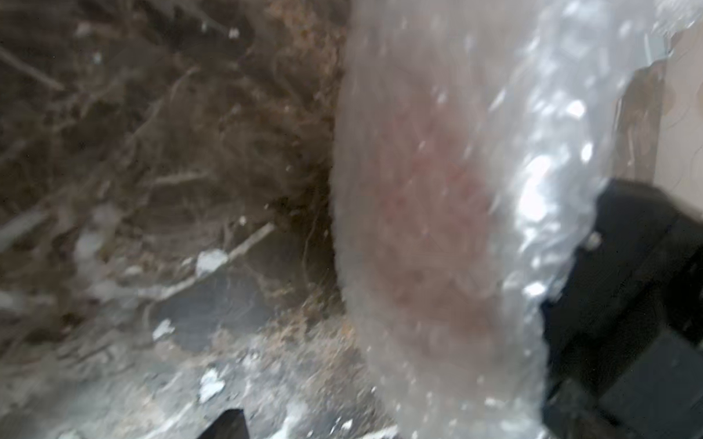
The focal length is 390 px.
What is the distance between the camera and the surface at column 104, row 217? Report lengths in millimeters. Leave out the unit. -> 117
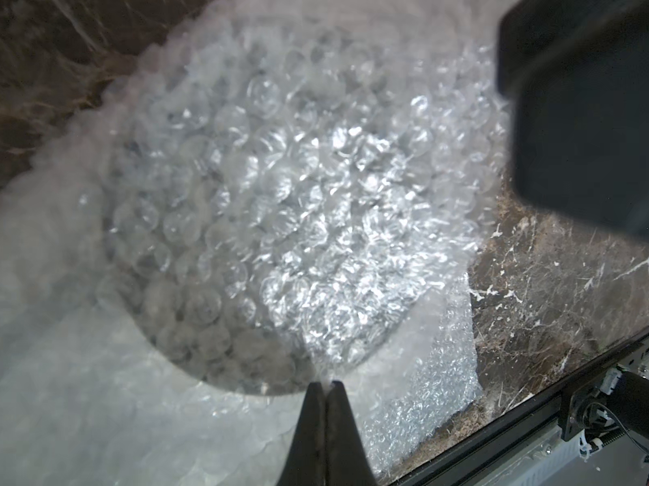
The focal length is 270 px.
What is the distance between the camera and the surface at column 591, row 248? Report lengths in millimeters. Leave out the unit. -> 301
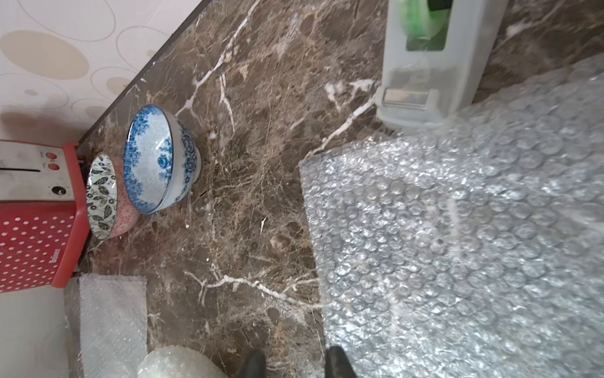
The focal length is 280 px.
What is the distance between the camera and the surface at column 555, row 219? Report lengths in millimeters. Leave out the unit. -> 153
